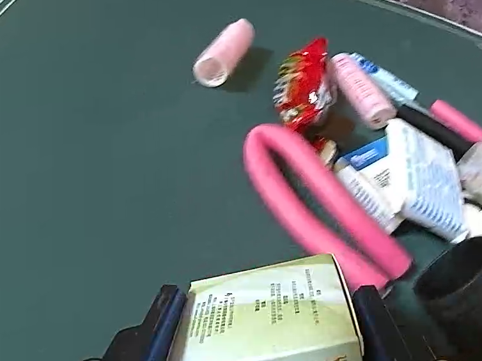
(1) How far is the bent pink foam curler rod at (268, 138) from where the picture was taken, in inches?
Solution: The bent pink foam curler rod at (268, 138) sits about 8.8 in away.
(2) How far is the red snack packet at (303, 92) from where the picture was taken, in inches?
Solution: The red snack packet at (303, 92) sits about 10.2 in away.
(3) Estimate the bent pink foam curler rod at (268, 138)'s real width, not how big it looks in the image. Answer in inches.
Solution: About 1.5 in across.
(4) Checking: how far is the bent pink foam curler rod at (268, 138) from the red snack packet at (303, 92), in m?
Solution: My estimate is 0.056 m.
